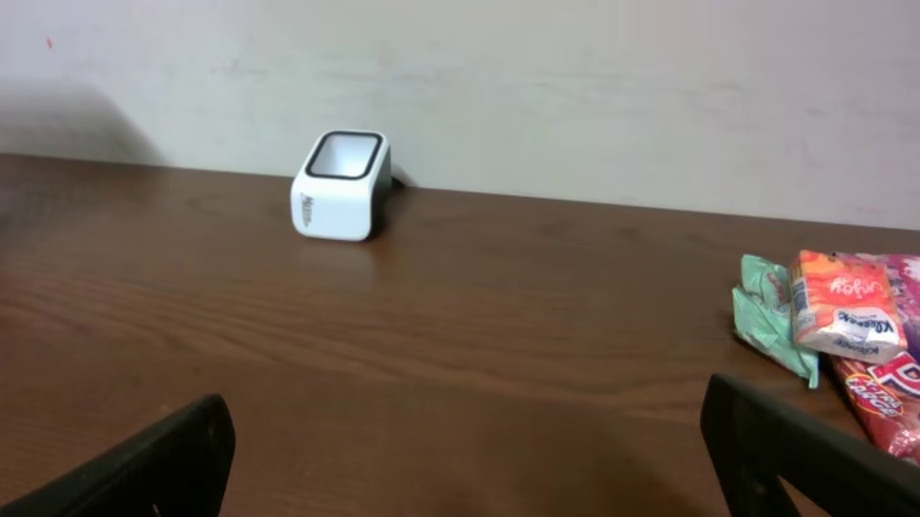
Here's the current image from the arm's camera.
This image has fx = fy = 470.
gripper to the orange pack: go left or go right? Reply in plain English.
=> The side of the gripper that the orange pack is on is the right.
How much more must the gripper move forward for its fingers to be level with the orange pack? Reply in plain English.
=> The forward distance from the fingertips along the gripper's pointing direction to the orange pack is 19.9 cm.
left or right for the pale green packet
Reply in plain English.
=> Relative to the gripper, the pale green packet is on the right.
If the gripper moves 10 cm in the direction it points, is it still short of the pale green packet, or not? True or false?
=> true
